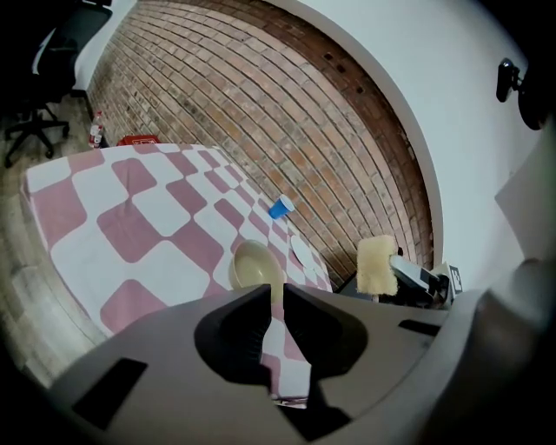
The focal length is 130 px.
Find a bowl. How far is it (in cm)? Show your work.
Pixel: (255, 266)
Edges: (233, 260), (283, 278)
Size in pixels = √((283 - 233)² + (278 - 260)²) = 53 px
Actual size ≈ 10.2 cm
Depth = focal length × actual size / size in pixels = 130 × 10.2 / 53 = 25.0 cm
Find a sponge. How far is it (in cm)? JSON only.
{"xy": [375, 274], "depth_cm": 16.0}
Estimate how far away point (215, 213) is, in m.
0.284
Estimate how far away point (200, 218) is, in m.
0.238
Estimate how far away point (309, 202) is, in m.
0.604
